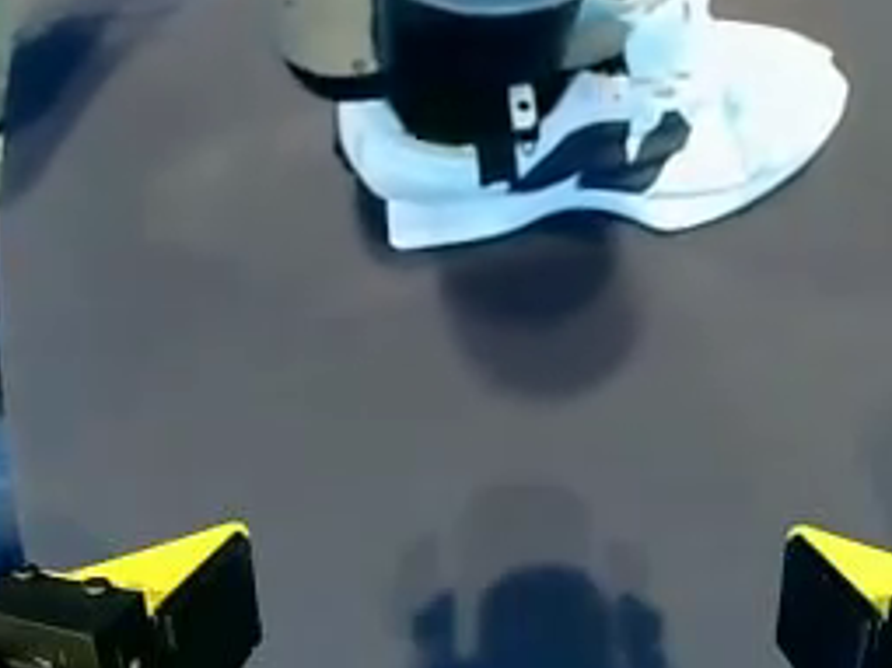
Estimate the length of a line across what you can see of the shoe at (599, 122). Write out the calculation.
Actual size ≈ 24.9 cm
Opposite edges: (392, 247), (761, 26)
Size in the image = √((761 - 392)² + (247 - 26)²) = 430 px
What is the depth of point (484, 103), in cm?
30.0
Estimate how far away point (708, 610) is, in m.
0.352
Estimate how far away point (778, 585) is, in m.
0.355
